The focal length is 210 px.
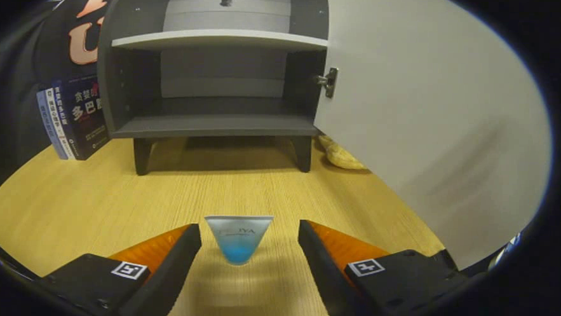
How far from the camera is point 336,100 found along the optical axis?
1.256 ft

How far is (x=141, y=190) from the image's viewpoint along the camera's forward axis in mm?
373

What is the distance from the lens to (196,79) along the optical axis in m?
0.66

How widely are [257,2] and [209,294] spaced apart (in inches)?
36.77

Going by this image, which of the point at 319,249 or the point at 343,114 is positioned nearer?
the point at 319,249

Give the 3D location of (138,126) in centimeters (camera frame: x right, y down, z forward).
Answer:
(-31.3, -8.2, 38.3)

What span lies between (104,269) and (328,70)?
0.46 m

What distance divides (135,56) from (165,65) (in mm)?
227

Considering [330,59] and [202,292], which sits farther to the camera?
[330,59]

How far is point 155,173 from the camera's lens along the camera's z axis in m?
0.43

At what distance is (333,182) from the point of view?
496 mm

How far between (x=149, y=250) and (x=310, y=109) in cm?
52.3

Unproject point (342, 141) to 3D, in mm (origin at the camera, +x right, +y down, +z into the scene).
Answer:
(118, -35, 381)

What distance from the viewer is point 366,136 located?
315 millimetres

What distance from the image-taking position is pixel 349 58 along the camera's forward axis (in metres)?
0.32

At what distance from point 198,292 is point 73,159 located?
0.60 metres

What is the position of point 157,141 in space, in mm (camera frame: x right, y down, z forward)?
(-378, -60, 564)

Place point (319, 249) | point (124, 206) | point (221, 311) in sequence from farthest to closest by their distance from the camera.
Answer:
point (124, 206)
point (221, 311)
point (319, 249)

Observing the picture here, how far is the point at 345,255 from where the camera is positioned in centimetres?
10.1

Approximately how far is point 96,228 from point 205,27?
0.77m

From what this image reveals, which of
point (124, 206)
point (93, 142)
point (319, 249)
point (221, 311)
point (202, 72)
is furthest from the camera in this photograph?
point (202, 72)

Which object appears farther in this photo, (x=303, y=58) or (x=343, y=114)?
(x=303, y=58)

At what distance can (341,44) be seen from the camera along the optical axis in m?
0.33
